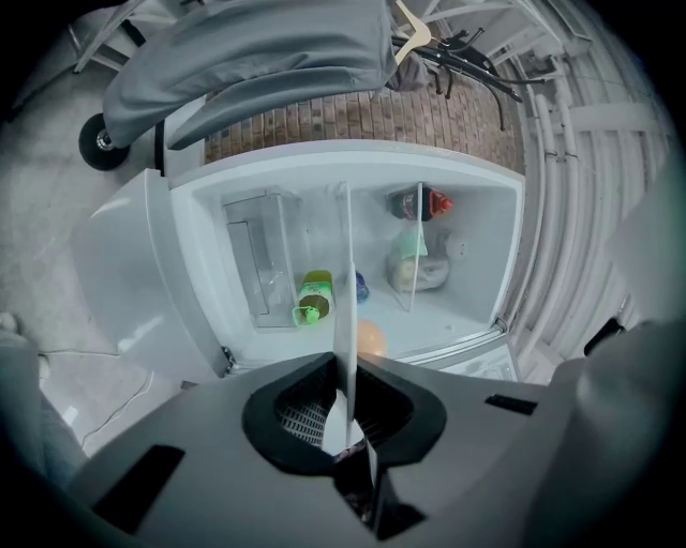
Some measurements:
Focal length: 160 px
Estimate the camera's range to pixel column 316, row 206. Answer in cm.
63.2 centimeters
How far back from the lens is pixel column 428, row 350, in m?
0.356 meters
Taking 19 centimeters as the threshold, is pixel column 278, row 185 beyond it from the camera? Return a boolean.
true
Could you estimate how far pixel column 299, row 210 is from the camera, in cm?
63.1 centimeters
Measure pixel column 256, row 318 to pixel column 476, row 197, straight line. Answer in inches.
30.0 inches
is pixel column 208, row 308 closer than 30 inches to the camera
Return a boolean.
true
